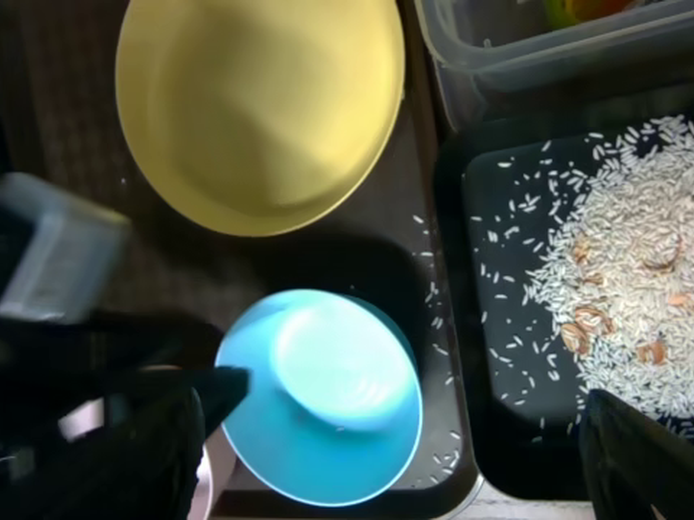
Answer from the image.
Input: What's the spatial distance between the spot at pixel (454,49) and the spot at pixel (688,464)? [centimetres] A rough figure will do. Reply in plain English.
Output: A string stretched from the spot at pixel (454,49) to the spot at pixel (688,464) would measure 14 centimetres.
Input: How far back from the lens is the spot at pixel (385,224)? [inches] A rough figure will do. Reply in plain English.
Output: From the viewpoint of this photo, the spot at pixel (385,224) is 11 inches away.
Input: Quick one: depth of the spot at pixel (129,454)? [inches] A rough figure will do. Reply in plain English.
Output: The z-distance from the camera to the spot at pixel (129,454) is 3 inches.
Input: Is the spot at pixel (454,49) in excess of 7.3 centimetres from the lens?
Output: Yes.
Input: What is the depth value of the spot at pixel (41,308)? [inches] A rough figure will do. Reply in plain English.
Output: In camera coordinates, the spot at pixel (41,308) has a depth of 6 inches.
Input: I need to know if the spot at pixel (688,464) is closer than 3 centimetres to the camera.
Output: No.
